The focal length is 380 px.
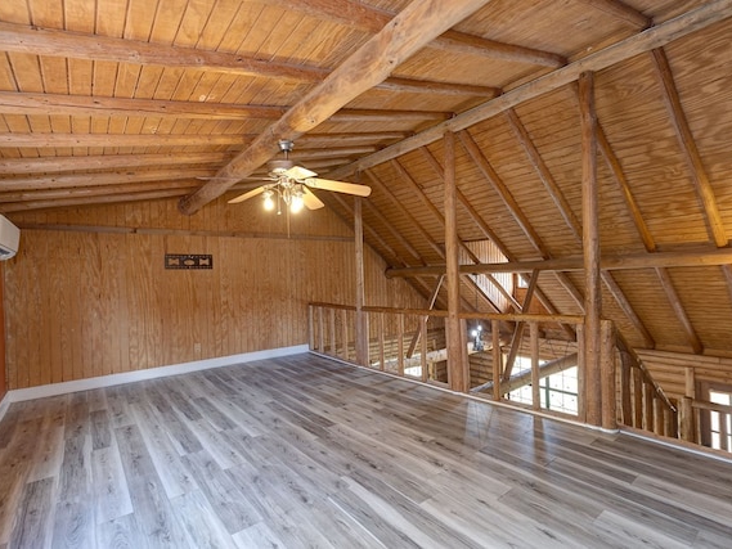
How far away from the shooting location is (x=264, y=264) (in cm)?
680

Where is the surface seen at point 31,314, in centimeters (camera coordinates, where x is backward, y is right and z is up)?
(-491, -424, -51)

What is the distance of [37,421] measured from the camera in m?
4.09

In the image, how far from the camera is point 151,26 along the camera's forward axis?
200 centimetres

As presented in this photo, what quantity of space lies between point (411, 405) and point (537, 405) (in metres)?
1.27

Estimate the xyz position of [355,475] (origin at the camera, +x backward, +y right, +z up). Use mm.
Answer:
(-2706, -72, -1436)

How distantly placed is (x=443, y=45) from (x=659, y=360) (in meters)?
6.47

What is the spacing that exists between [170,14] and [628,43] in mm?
3330

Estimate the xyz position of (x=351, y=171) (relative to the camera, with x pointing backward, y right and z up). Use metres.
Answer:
(-6.11, -0.22, 1.66)

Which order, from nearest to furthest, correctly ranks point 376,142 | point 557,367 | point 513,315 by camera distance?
point 513,315
point 376,142
point 557,367

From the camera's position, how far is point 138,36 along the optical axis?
2.05 meters

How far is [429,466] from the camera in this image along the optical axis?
109 inches

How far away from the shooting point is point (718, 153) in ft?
11.4

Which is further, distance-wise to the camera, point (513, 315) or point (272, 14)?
point (513, 315)

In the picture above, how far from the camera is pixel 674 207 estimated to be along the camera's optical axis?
4168 mm

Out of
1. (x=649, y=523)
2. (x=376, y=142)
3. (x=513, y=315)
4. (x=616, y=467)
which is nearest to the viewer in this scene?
(x=649, y=523)

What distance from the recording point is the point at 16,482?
2.81m

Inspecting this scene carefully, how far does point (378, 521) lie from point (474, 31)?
3.33 metres

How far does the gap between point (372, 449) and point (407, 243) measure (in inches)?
200

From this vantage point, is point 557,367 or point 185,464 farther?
point 557,367

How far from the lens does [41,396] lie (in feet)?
16.2

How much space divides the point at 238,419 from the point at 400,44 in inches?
141

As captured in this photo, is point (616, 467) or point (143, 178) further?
point (143, 178)
